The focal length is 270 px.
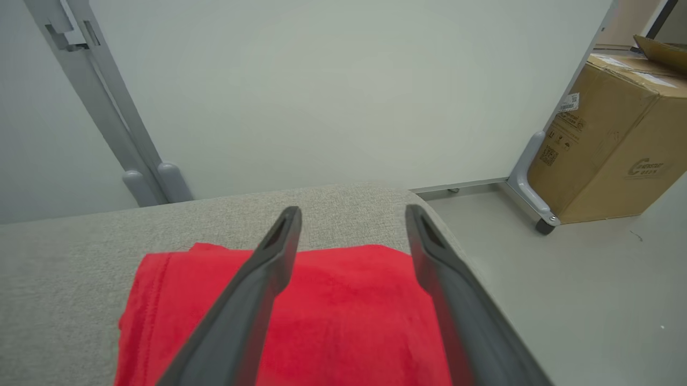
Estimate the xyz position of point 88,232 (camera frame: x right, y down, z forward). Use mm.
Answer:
(-208, 34, 207)

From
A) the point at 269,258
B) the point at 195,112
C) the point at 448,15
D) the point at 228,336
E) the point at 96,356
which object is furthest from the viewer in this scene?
the point at 195,112

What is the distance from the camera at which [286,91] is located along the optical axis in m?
0.42

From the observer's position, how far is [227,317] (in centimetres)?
6.2

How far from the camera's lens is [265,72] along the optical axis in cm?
39.5

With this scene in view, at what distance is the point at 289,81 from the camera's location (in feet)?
1.34

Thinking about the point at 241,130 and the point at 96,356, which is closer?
the point at 96,356

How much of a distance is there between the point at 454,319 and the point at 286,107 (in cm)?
43.3

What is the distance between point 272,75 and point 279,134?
4.41 inches

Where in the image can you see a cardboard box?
(606, 145)

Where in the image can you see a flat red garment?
[333, 316]

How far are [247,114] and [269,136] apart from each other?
55 mm

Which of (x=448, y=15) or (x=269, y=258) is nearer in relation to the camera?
(x=269, y=258)

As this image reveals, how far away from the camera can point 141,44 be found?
375 mm

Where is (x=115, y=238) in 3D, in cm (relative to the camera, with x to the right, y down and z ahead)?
(-18.3, 3.9, 20.7)

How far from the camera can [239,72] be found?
0.39 meters

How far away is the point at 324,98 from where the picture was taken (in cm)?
44.4

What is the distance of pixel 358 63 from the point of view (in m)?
0.40

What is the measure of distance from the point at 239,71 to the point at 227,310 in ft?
1.33
